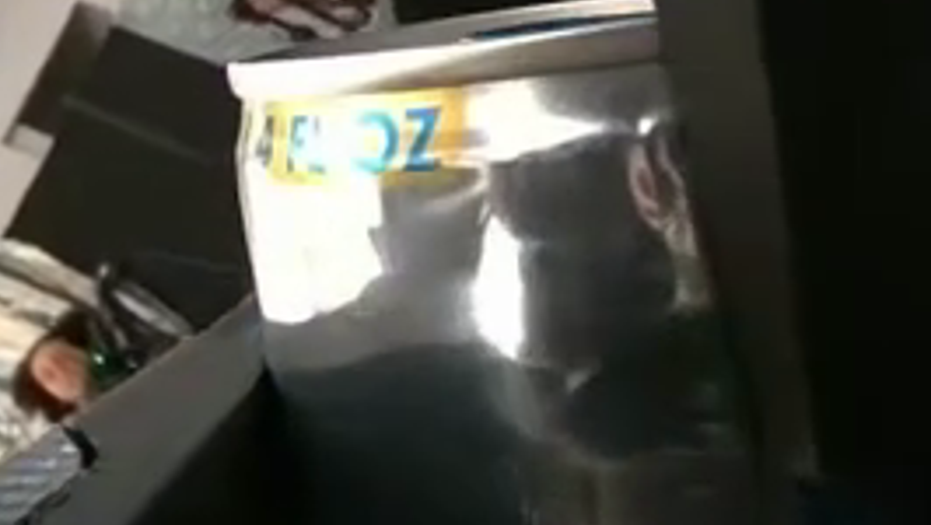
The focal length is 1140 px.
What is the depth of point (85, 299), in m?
3.657
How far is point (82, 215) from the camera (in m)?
3.768
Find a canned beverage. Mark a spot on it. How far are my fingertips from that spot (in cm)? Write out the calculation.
Where the fingertips would meet: pixel (605, 340), depth ~ 11.0 cm
Canned beverage: pixel (495, 341), depth ~ 8.0 cm
Ahead = object depth - fingertip depth = 8.0 - 11.0 = -3.0 cm
Right of the fingertips ~ -1.0 cm
Down from the fingertips ~ -0.5 cm
Distance = sqrt(ahead**2 + right**2 + down**2) = sqrt((-3.0)**2 + (-1.0)**2 + (-0.5)**2) = 3.2 cm
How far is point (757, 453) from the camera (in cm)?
7.9
